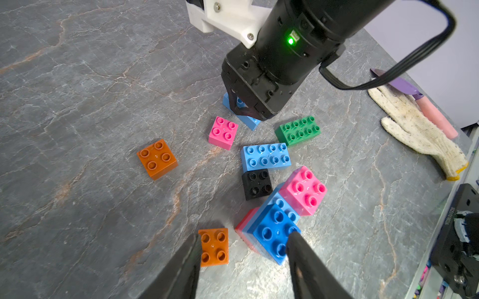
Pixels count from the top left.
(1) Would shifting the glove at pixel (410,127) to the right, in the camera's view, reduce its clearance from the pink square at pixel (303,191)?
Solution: no
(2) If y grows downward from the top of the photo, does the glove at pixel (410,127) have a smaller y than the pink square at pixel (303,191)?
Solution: yes
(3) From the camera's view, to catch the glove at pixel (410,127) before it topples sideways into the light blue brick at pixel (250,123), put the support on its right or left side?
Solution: left
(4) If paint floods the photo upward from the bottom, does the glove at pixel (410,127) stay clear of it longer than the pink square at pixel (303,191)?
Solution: yes
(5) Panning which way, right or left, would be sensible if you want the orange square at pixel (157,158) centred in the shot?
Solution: left
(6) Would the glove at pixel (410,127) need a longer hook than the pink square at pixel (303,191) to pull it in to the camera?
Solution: yes
